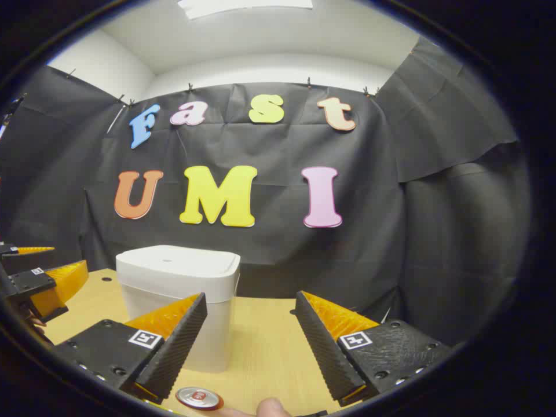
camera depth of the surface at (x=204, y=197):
79.3 centimetres
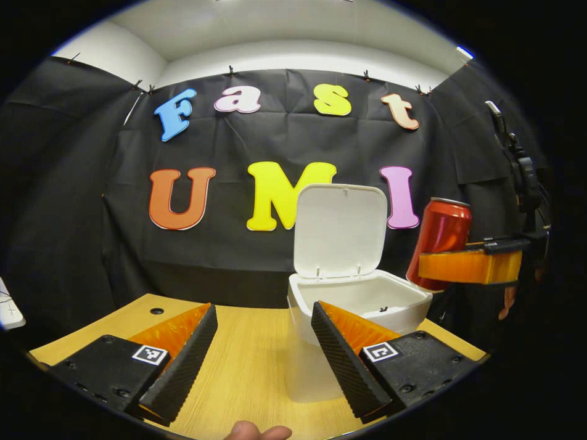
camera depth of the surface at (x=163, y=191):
63.6 centimetres
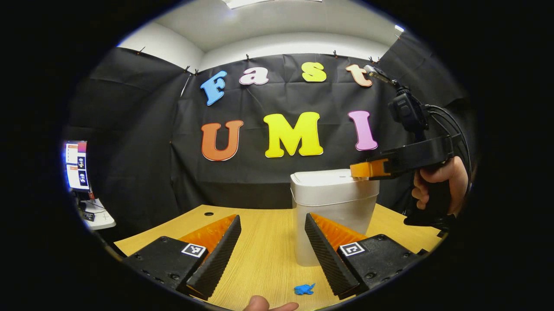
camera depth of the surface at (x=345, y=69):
73.0 centimetres
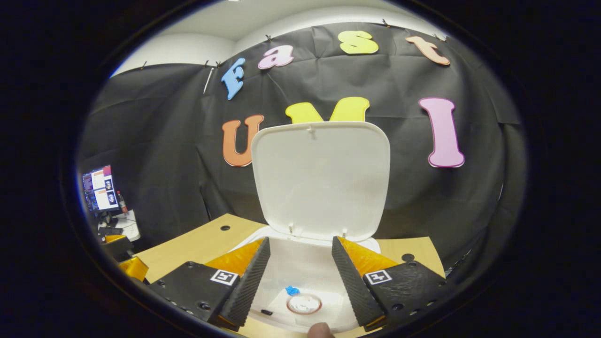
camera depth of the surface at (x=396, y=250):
44.2 centimetres
